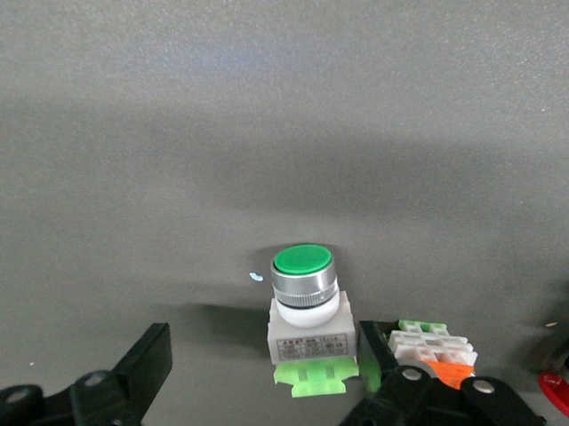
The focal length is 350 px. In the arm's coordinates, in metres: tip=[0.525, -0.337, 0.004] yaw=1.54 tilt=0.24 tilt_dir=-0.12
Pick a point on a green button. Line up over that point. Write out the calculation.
Green button: at (303, 259)
Spot straight below the gripper: (267, 331)
Error right in the image ~ 0.018 m
Error up in the image ~ 0.050 m
Image right, in the arm's axes = (cos(yaw), sin(yaw)) = (cos(1.54), sin(1.54)) = (0.031, 1.000)
Image up, in the arm's axes = (-sin(yaw), cos(yaw)) = (-1.000, 0.031)
Move = error right * image right + error up * image up = 0.018 * (0.031, 1.000) + 0.050 * (-1.000, 0.031) = (-0.049, 0.020) m
Target = tip + move = (0.525, -0.337) + (-0.049, 0.020) = (0.476, -0.317) m
Length of the move = sqrt((-0.049)**2 + 0.020**2) = 0.053 m
Lined up before the move (within 0.02 m)? 0.053 >= 0.02, so no
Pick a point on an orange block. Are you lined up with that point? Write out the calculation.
Orange block: at (451, 373)
Spot straight below the gripper: (267, 331)
Error right in the image ~ 0.081 m
Error up in the image ~ 0.000 m
Image right, in the arm's axes = (cos(yaw), sin(yaw)) = (cos(1.54), sin(1.54)) = (0.031, 1.000)
Image up, in the arm's axes = (-sin(yaw), cos(yaw)) = (-1.000, 0.031)
Move = error right * image right + error up * image up = 0.081 * (0.031, 1.000) + 0.000 * (-1.000, 0.031) = (0.003, 0.081) m
Target = tip + move = (0.525, -0.337) + (0.003, 0.081) = (0.528, -0.256) m
Length of the move = sqrt(0.003**2 + 0.081**2) = 0.081 m
Lined up (within 0.02 m)? 0.081 >= 0.02, so no
